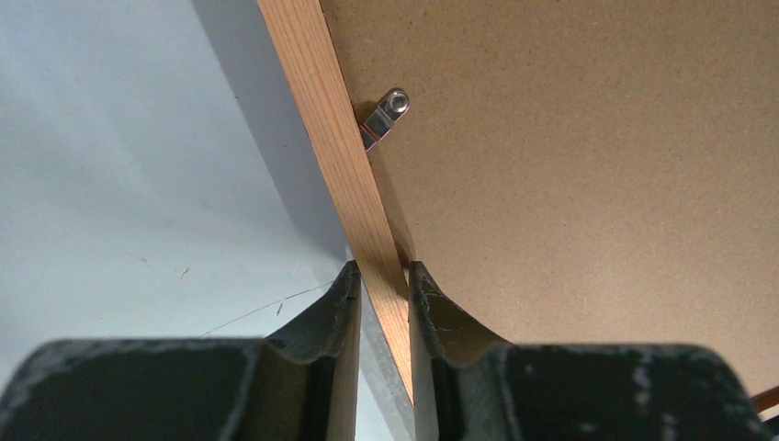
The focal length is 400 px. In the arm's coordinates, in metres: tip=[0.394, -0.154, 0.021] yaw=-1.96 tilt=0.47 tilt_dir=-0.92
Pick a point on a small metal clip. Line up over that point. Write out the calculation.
Small metal clip: pixel (393, 105)
Where the gripper would land: (388, 271)
Error right in the picture ~ 0.003 m
Error up in the picture ~ 0.061 m
Picture right, in the arm's axes = (cos(yaw), sin(yaw)) = (cos(-1.96), sin(-1.96)) = (-0.379, -0.925)
Picture up, in the arm's axes = (-sin(yaw), cos(yaw)) = (0.925, -0.379)
Move = error right * picture right + error up * picture up = 0.003 * (-0.379, -0.925) + 0.061 * (0.925, -0.379) = (0.055, -0.026) m
Target = tip + move = (0.394, -0.154) + (0.055, -0.026) = (0.449, -0.180) m
Length of the move = sqrt(0.055**2 + (-0.026)**2) = 0.061 m
Lined up before moving (within 0.02 m)? 0.061 >= 0.02, so no
